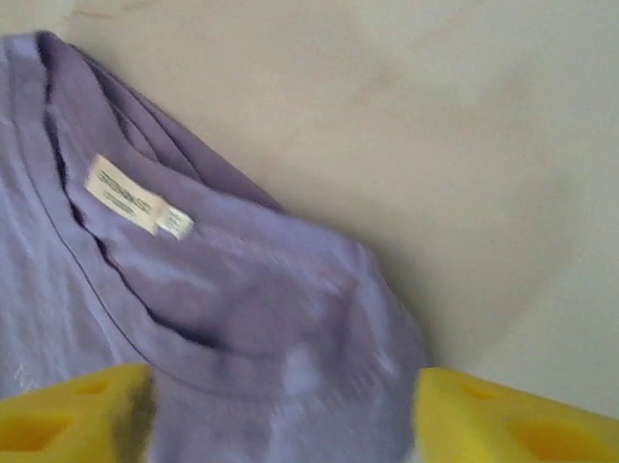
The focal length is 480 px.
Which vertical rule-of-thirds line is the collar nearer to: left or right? left
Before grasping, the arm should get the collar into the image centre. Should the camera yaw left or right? left
